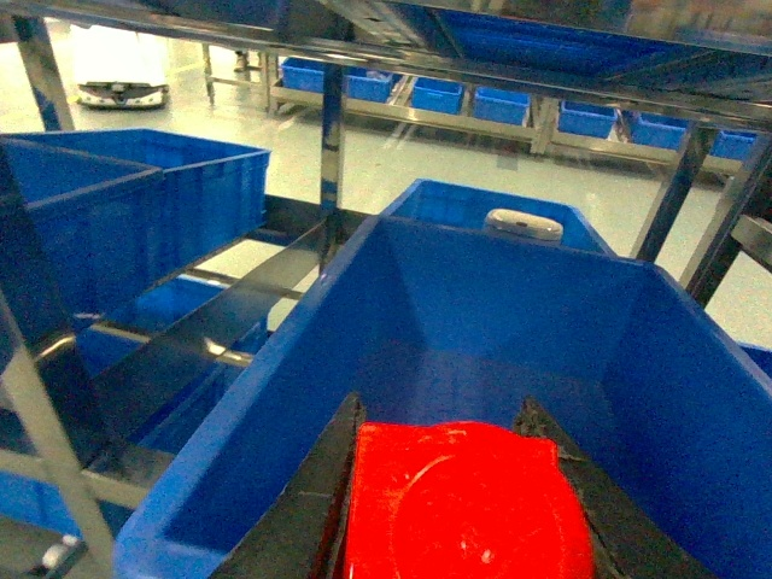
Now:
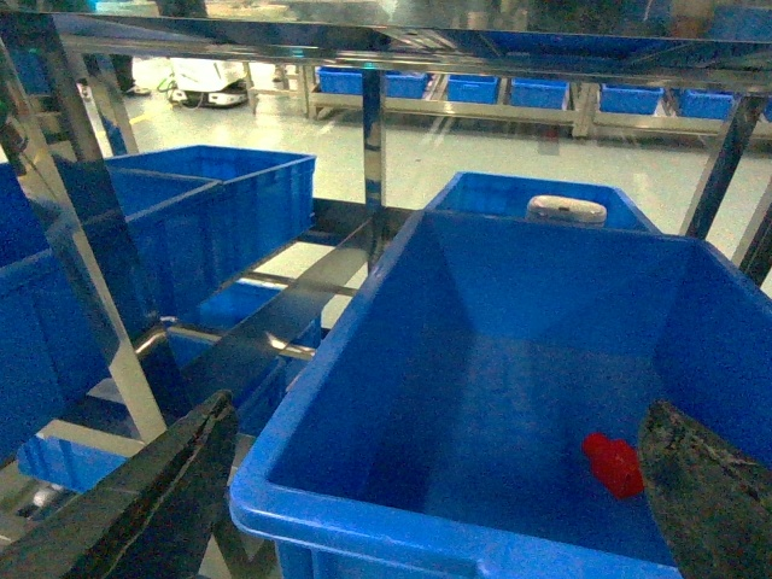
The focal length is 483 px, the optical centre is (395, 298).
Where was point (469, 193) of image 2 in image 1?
[427, 201]
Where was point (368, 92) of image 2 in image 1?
[330, 89]
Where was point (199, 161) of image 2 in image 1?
[143, 145]
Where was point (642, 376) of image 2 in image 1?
[591, 400]
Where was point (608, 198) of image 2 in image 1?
[565, 216]
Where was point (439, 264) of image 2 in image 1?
[392, 274]
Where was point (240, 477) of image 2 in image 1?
[128, 532]
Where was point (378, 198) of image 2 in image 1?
[333, 199]
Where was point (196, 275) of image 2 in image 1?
[126, 270]
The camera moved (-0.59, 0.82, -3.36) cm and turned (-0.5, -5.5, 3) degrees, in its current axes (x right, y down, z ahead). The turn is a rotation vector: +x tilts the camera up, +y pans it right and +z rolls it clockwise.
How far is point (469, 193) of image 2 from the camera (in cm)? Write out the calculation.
In image 1: (427, 201)
Lens distortion: small
Without the rotation = (427, 201) rotated by (0.5, 5.5, -3) degrees = (469, 193)
Shift in x = 469 - 469 = 0 px, too small to triangulate
Depth by eye ≈ 99.4 cm
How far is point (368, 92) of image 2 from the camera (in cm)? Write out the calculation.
In image 1: (330, 89)
Lens distortion: small
Without the rotation = (330, 89) rotated by (0.5, 5.5, -3) degrees = (366, 88)
Shift in y = 88 - 92 = -4 px, too small to triangulate
Depth by eye ≈ 93.7 cm
